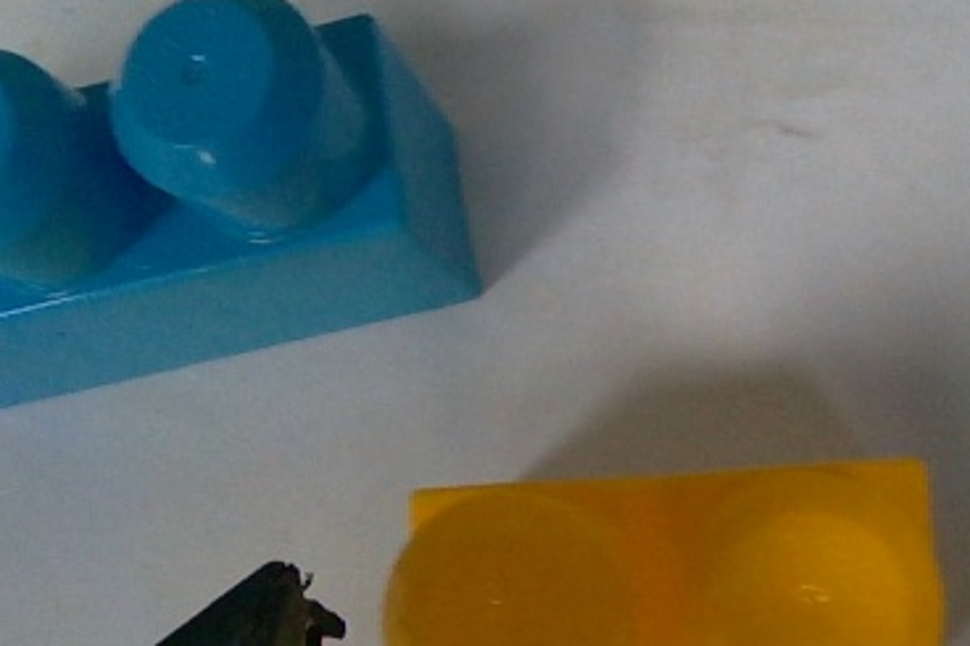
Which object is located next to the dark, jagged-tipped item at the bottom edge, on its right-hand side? A yellow toy brick is located to the right of the dark item.
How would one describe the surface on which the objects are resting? A plain, whitish-grey surface
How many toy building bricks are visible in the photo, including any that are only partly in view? Two toy building bricks are visible.
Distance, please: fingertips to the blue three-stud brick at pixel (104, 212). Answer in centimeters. 9.5
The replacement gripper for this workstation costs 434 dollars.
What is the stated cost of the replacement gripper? 434 dollars
